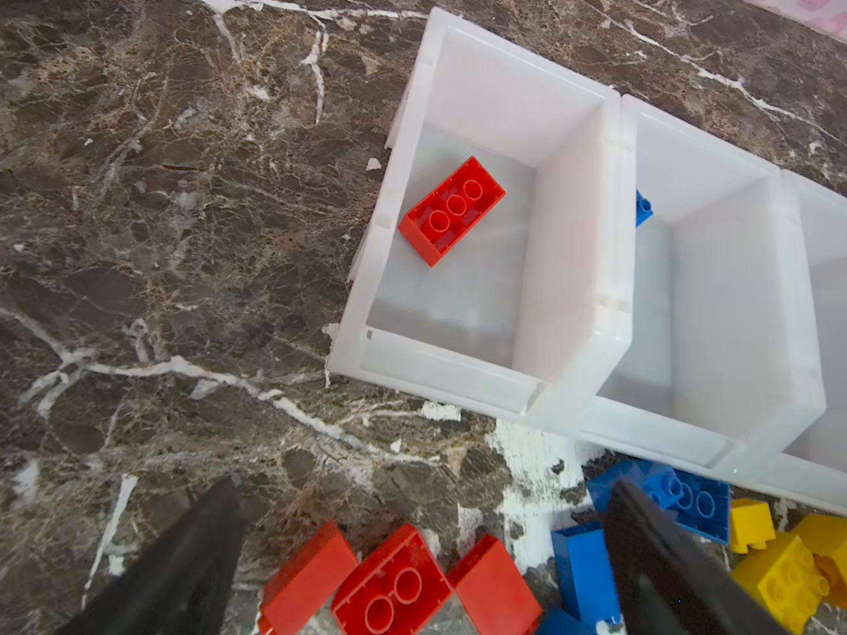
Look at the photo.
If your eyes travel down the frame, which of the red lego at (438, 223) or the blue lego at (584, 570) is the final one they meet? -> the blue lego
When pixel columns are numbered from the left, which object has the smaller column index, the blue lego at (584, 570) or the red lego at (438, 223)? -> the red lego
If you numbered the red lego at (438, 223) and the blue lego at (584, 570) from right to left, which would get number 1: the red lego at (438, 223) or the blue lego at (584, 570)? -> the blue lego
